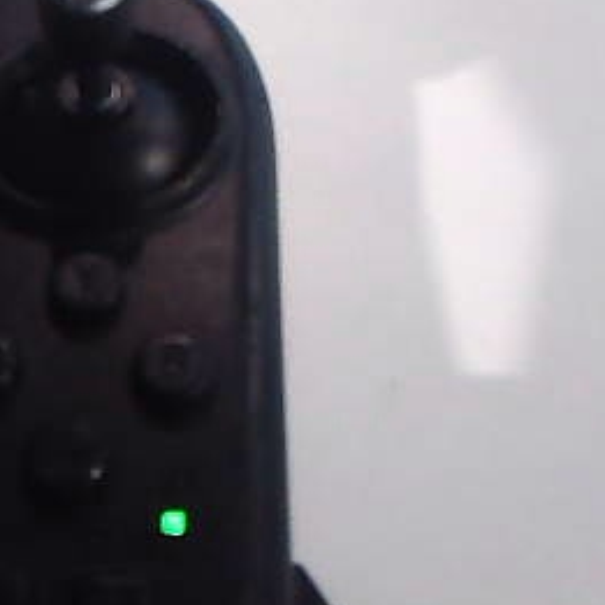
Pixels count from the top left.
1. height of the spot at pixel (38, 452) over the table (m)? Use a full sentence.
The spot at pixel (38, 452) is 0.049 m above the table.
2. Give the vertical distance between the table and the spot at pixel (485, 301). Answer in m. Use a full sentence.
The spot at pixel (485, 301) is 0.000 m above the table.
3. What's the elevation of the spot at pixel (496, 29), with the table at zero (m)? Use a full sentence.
Relative to the table, the height of the spot at pixel (496, 29) is 0.000 m.
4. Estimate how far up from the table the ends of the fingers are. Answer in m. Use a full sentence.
The tool tip's height over the table is 0.031 m.
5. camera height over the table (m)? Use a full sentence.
The camera is 0.131 m above the table.
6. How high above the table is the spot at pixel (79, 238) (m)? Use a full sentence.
Measured up from the table, the spot at pixel (79, 238) is at 0.046 m.
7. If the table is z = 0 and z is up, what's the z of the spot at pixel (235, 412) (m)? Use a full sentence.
Measured up from the table, the spot at pixel (235, 412) is at 0.048 m.
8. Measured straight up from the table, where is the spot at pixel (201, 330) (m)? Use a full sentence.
Measured up from the table, the spot at pixel (201, 330) is at 0.048 m.
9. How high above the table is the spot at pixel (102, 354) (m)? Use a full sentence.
The spot at pixel (102, 354) is 0.048 m above the table.
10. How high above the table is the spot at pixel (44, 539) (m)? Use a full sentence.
The spot at pixel (44, 539) is 0.048 m above the table.
